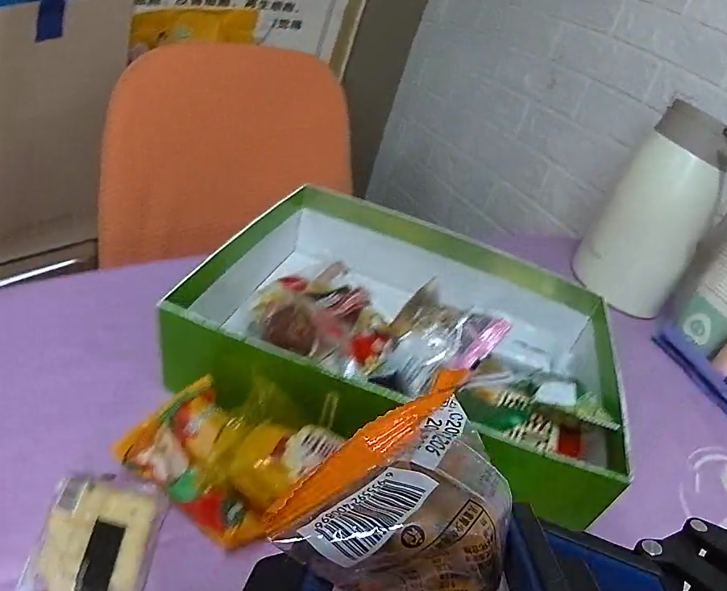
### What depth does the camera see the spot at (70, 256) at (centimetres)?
About 67.5 centimetres.

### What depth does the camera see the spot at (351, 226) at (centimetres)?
About 43.5 centimetres.

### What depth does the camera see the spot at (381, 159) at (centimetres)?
About 114.8 centimetres.

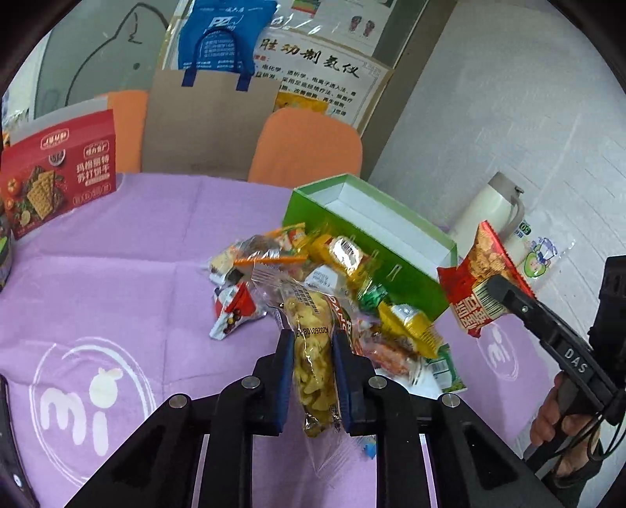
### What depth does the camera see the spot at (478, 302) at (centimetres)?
About 16.8 centimetres.

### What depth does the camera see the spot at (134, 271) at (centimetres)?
About 22.2 centimetres.

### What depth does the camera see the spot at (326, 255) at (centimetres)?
About 28.6 centimetres.

